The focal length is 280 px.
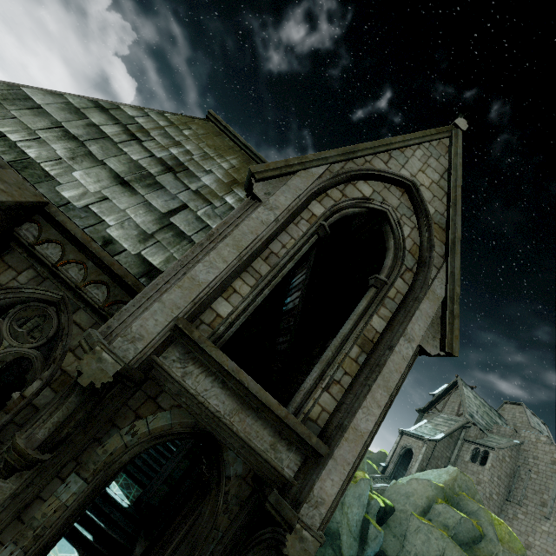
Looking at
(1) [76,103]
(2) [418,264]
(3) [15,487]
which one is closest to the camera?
(3) [15,487]

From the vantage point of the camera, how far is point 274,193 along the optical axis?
18.0 ft

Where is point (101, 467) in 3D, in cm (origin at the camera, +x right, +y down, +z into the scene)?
(-295, 317, 464)

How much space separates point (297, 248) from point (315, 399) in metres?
2.80

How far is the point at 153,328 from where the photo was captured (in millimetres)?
4219

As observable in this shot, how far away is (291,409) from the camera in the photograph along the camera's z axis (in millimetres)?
4809

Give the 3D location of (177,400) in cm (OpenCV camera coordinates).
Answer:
(-159, 194, 441)

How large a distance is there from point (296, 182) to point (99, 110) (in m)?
5.87

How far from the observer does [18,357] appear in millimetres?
4887

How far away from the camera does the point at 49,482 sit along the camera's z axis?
14.2 feet

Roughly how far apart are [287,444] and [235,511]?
1839 millimetres

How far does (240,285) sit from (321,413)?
2.62 meters

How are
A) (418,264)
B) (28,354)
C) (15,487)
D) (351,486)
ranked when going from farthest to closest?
(351,486) → (418,264) → (28,354) → (15,487)

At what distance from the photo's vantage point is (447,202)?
669cm

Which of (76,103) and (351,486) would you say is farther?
(351,486)

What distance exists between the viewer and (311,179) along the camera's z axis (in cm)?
580

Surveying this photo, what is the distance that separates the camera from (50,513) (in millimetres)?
4328

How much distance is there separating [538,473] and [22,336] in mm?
40344

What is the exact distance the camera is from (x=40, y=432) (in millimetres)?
4031

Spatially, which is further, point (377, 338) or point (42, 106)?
point (42, 106)

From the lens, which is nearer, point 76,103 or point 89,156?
point 89,156

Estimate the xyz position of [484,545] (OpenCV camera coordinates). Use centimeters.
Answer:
(1295, 1677, 1745)

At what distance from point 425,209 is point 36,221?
797cm
